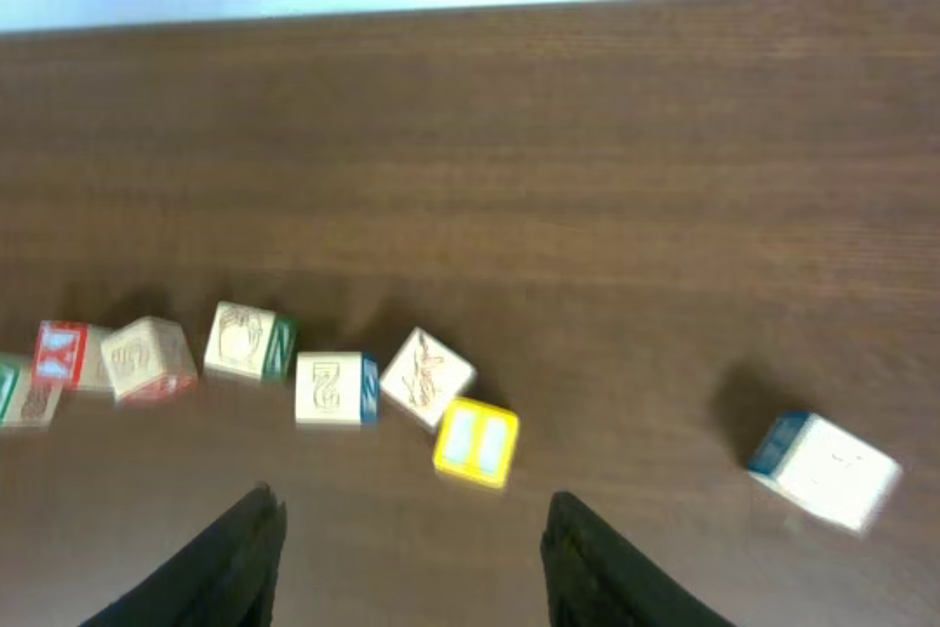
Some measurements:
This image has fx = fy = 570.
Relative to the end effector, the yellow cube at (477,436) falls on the right.
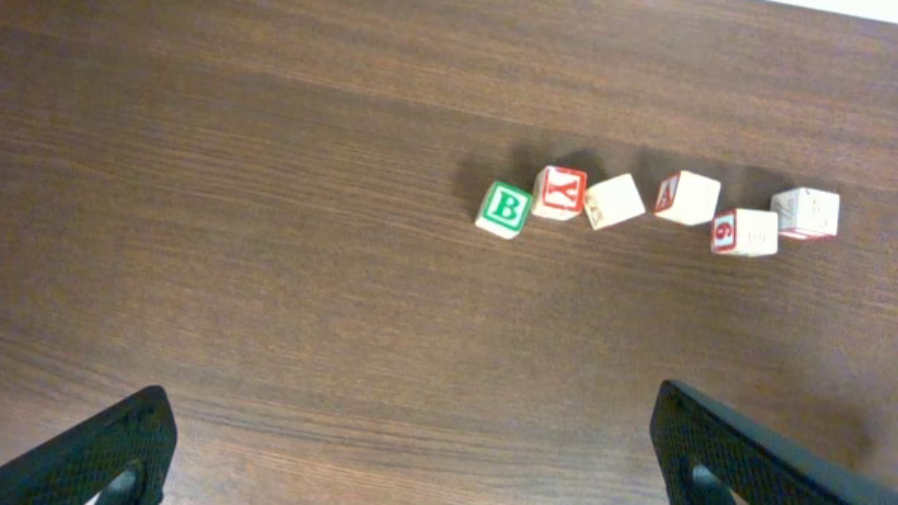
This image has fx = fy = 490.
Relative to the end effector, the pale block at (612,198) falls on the right.
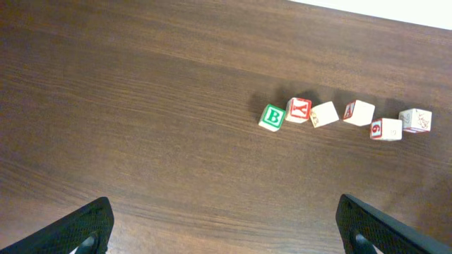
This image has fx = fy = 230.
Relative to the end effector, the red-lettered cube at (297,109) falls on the right.
